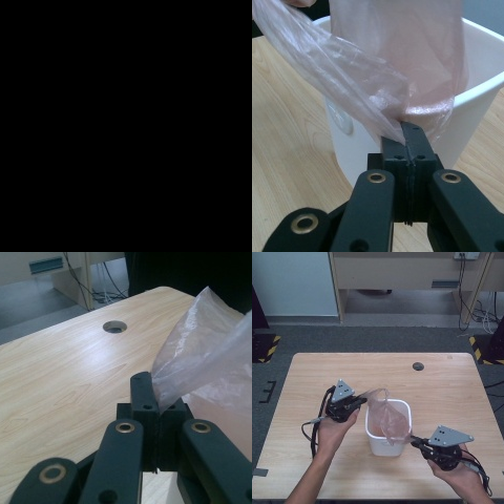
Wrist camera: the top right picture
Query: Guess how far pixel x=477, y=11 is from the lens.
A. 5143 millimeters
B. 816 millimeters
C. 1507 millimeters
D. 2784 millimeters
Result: C
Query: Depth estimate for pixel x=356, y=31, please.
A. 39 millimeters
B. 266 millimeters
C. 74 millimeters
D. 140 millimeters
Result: D
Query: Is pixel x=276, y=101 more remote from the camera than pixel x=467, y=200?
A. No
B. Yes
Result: B
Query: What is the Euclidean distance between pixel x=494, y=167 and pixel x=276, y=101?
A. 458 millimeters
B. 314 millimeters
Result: B
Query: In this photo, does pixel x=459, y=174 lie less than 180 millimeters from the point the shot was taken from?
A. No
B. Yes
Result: B
